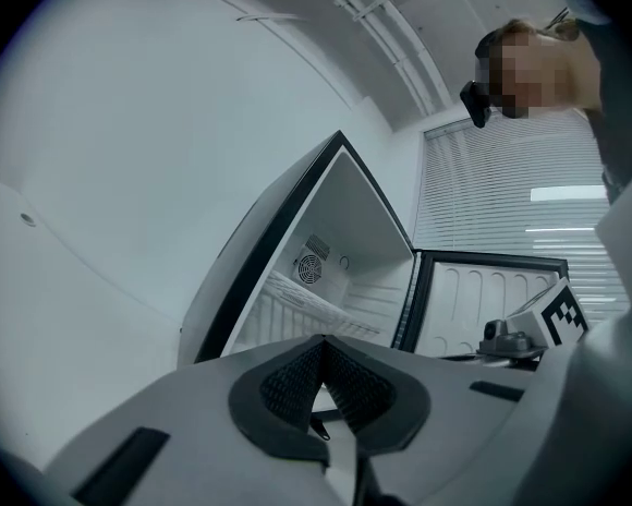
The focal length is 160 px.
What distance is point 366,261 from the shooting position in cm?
53.3

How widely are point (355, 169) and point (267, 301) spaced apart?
0.35 m

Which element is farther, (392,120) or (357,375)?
(392,120)

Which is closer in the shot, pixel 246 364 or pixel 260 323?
pixel 246 364

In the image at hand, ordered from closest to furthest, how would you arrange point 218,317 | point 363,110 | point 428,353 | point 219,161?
point 218,317 → point 428,353 → point 219,161 → point 363,110

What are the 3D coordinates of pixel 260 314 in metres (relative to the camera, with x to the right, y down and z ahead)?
(-0.134, 0.149, 0.375)

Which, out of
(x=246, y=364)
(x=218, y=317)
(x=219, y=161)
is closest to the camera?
(x=246, y=364)

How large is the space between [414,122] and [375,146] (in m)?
0.64

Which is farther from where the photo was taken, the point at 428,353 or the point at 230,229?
the point at 230,229

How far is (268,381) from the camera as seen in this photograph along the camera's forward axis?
60mm

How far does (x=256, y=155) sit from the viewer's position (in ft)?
1.68

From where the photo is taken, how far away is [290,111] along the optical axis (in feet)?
1.96

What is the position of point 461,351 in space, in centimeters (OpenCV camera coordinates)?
(31.7, 21.7, 25.4)

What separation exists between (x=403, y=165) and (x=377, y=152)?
23.3 cm

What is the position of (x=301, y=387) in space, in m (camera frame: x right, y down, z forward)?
(-0.009, 0.077, 0.079)

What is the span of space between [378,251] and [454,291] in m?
0.24

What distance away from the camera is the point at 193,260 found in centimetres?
39.4

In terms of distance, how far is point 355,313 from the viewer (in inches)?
18.83

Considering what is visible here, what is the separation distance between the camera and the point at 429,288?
36.6cm

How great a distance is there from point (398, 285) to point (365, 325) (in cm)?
15.6

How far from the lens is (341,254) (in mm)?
553

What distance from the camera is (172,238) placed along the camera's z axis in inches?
14.30

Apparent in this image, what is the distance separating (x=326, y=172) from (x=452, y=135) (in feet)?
3.92
